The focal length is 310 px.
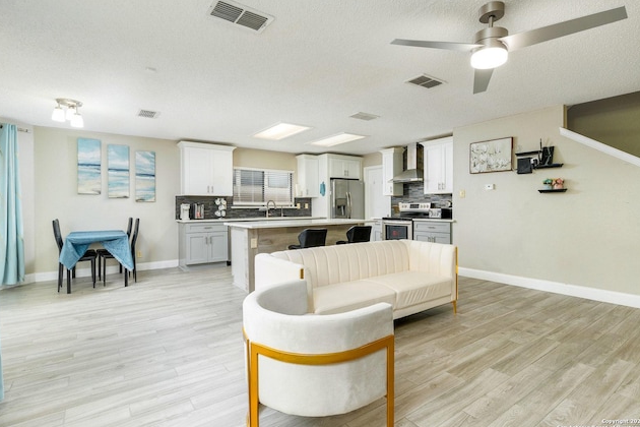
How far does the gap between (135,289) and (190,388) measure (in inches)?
123

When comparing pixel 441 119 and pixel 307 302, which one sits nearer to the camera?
pixel 307 302

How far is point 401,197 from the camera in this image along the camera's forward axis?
293 inches

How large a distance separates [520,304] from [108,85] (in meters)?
5.45

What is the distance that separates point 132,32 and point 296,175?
5783 millimetres

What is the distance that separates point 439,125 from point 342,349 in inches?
192

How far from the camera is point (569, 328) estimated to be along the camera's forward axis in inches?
120

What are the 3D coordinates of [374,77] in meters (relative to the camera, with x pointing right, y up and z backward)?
(0.58, 1.45, -3.32)

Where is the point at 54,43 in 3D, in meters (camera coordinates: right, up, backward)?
(-2.18, 1.40, -2.55)

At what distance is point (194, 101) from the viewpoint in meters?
3.98

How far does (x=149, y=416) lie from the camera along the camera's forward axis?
5.97 feet

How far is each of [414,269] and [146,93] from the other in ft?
12.6

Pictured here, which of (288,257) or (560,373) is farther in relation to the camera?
(288,257)

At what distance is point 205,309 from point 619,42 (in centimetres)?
478

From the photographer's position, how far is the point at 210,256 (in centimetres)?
620

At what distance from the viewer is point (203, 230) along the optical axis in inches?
242

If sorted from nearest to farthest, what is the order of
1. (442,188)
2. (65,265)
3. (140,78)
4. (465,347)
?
1. (465,347)
2. (140,78)
3. (65,265)
4. (442,188)

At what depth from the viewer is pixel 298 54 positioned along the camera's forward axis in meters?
2.80

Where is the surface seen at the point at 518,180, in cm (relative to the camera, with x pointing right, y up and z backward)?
(299, 50, -468)

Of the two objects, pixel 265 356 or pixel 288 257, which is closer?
pixel 265 356

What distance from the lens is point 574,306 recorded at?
3727mm

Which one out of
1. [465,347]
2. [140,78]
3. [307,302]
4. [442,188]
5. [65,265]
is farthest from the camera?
[442,188]

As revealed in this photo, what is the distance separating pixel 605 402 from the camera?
1916 millimetres
